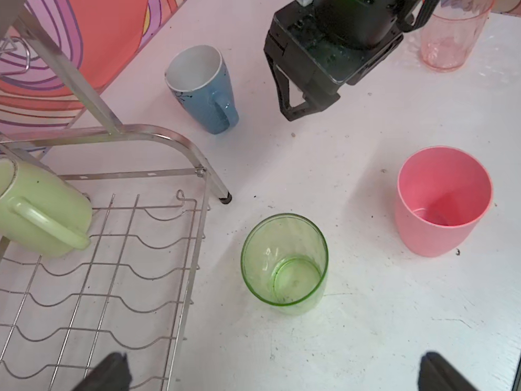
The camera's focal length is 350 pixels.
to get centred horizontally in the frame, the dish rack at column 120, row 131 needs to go right.
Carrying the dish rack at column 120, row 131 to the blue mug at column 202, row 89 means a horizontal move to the right in the frame.
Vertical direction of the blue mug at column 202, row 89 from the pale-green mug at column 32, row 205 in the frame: up
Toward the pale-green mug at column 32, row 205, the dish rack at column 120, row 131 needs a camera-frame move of 9.2 centimetres left, 7.2 centimetres down and 0.1 centimetres forward.
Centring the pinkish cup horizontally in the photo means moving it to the left.
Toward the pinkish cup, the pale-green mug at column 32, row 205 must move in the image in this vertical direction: up.
